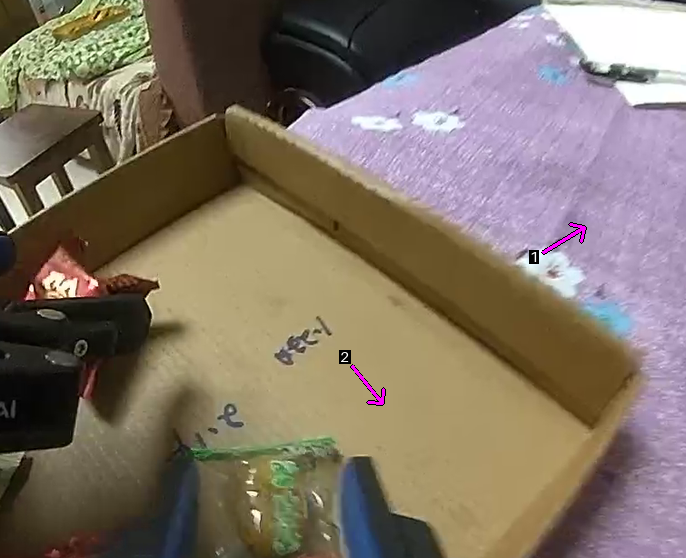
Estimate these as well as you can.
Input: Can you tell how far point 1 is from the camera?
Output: 230 millimetres
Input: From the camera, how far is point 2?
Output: 175 millimetres
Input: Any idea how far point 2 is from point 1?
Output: 125 millimetres
